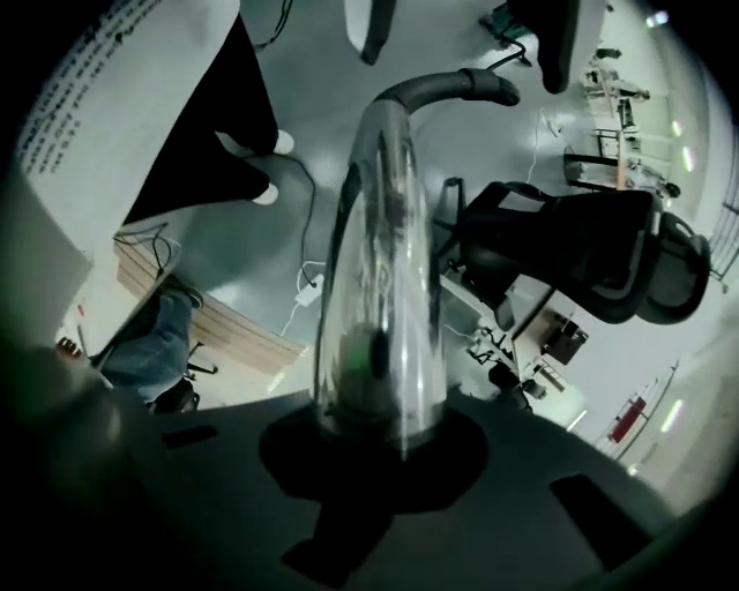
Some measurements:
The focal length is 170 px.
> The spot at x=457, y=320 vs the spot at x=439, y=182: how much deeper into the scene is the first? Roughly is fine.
approx. 0.7 meters
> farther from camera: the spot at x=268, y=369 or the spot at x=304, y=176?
the spot at x=268, y=369
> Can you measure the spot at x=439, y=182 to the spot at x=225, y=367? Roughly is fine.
approx. 2.5 meters
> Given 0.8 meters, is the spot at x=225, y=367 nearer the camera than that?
no
